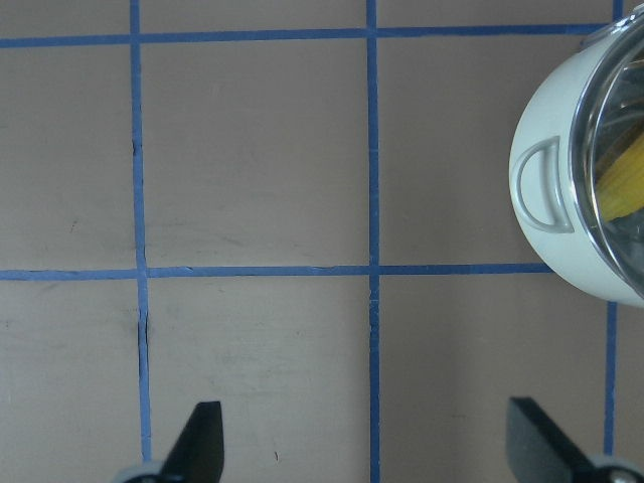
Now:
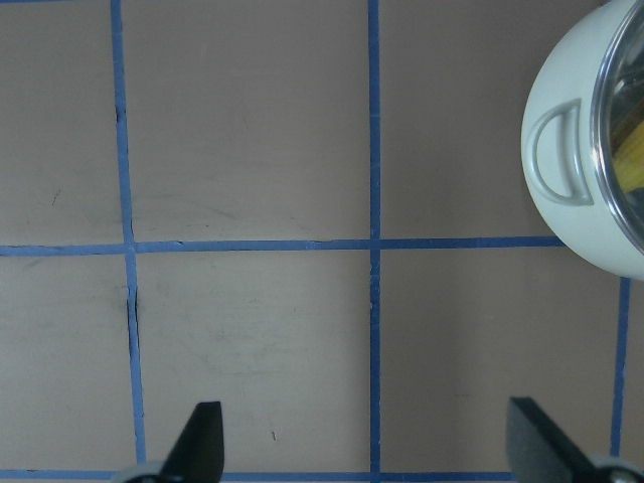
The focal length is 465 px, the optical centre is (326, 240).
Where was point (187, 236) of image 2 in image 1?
[197, 262]
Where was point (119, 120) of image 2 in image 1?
[135, 153]
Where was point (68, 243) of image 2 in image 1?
[84, 268]
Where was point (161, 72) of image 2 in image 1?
[176, 110]
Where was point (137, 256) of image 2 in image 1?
[149, 280]
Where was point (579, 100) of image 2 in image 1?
[558, 137]
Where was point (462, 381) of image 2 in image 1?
[458, 403]
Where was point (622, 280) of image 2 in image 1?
[609, 304]
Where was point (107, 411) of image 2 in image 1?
[115, 431]
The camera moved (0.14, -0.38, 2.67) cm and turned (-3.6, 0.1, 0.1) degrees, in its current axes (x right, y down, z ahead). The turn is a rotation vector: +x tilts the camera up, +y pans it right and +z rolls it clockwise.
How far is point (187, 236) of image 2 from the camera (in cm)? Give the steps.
Match in image 1: (197, 262)
Lens distortion: small
Without the rotation = (197, 262) rotated by (3.6, -0.1, -0.1) degrees = (196, 233)
Disparity in x = 196 - 187 = 9 px, too small to triangulate
Depth by eye ≈ 44.6 cm
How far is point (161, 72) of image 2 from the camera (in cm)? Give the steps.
Match in image 1: (176, 110)
Lens distortion: small
Without the rotation = (176, 110) rotated by (3.6, -0.1, -0.1) degrees = (172, 78)
Disparity in x = 172 - 161 = 11 px
Pixels from centre = 172 - 326 = -154 px
Depth = (focal length * move right - pixels from centre * move ahead) / disparity = (465 * 0.14 - (-154) * 2.67) / 11 = (65.1 - (-411.18)) / 11 = 476.28 / 11 = 43.3 cm
